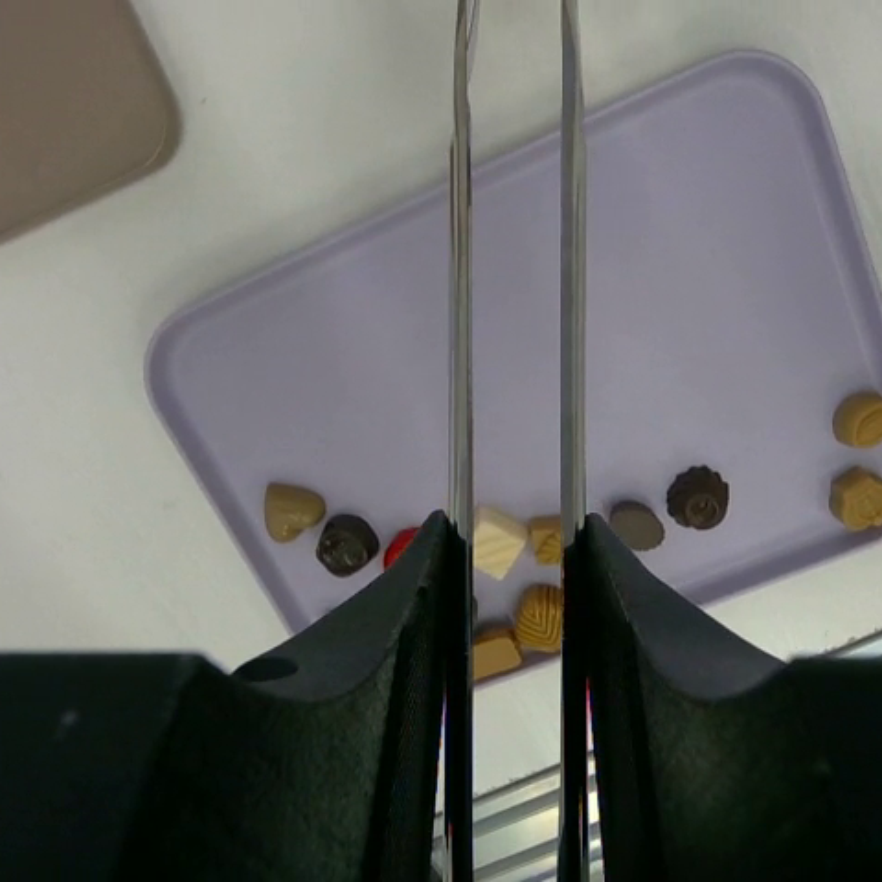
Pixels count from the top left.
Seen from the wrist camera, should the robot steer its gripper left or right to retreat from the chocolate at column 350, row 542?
Right.
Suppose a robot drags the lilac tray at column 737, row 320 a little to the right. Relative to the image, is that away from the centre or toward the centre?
Away from the centre.
